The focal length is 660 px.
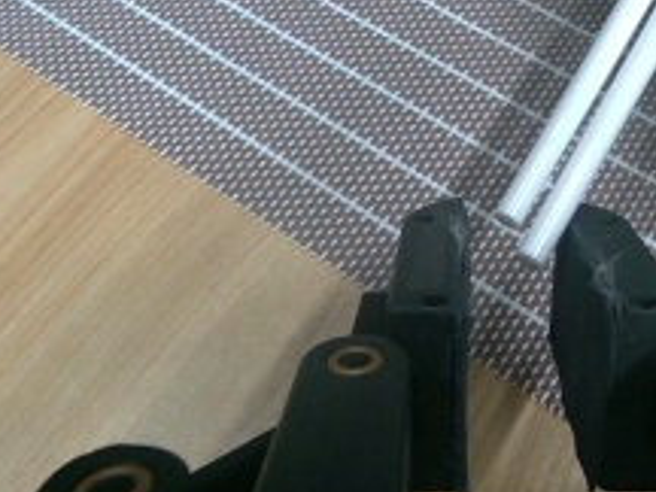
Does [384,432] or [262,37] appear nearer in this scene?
[384,432]

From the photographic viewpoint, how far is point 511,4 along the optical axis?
0.481 ft

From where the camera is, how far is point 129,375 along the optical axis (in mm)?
129

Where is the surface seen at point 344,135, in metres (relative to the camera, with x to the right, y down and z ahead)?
(0.004, -0.023, 0.141)

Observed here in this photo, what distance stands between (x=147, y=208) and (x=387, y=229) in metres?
0.05

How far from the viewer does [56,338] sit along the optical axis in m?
0.13

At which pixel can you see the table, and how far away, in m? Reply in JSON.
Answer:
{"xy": [1, 268], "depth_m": 0.142}

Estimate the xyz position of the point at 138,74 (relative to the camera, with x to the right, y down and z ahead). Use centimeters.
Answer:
(-4.1, -3.8, 15.5)

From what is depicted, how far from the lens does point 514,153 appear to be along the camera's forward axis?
13.2cm

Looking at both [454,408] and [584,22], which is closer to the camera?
[454,408]

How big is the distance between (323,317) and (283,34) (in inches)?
2.66

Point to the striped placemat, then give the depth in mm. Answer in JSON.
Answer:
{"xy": [262, 68], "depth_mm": 150}

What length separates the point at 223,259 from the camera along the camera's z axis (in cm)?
13.5

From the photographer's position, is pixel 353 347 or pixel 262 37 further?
pixel 262 37

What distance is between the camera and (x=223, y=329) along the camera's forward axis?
12.9 cm

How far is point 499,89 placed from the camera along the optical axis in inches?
5.46

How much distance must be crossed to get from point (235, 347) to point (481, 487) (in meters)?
0.05

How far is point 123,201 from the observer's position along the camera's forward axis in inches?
5.64
